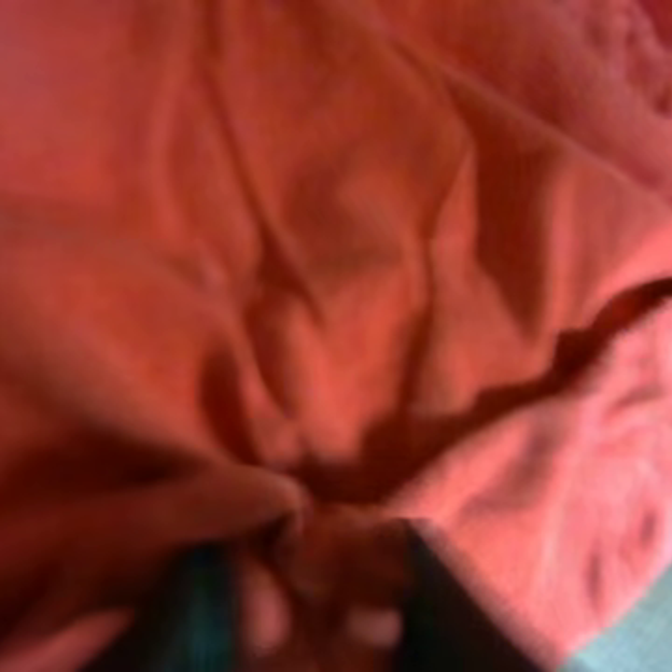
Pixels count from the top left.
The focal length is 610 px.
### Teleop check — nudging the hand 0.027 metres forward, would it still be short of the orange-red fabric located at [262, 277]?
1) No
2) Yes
2)

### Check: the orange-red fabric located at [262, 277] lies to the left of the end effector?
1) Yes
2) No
1)

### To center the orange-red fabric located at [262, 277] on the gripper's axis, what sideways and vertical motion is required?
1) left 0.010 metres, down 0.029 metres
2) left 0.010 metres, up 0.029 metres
2)

